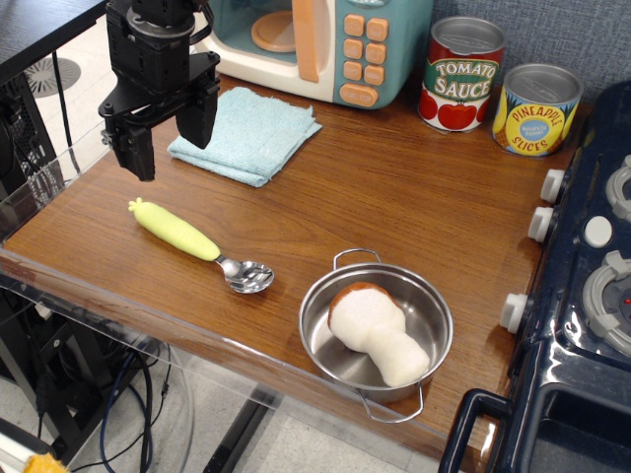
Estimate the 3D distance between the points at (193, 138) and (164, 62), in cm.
9.2
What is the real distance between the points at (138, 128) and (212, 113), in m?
0.071
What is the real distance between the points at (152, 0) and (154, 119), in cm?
8.3
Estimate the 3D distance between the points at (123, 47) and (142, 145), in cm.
6.2
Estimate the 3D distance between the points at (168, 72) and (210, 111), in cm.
6.1
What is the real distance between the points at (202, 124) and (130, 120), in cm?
6.8
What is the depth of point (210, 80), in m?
0.430
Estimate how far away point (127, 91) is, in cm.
38.4
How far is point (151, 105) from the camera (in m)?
0.407
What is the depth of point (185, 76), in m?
0.396
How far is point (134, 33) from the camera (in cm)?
35.6
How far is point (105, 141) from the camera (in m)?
0.385
